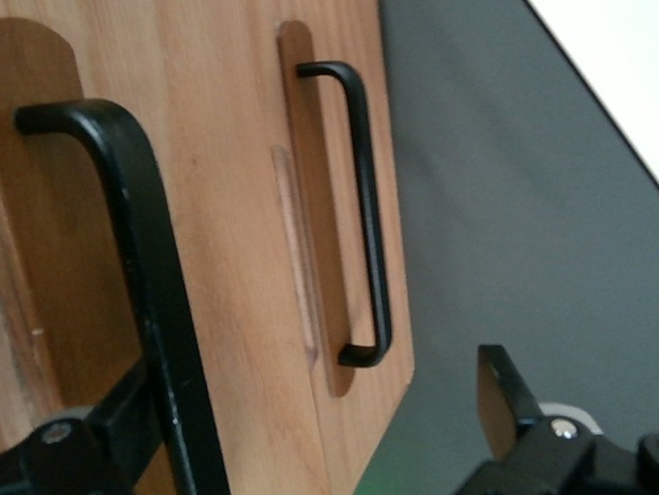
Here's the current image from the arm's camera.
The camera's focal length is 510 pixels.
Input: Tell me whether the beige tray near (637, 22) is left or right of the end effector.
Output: Right
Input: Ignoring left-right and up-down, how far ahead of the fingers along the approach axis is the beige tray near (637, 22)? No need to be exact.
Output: 16 cm
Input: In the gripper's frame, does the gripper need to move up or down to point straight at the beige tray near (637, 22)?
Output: Up
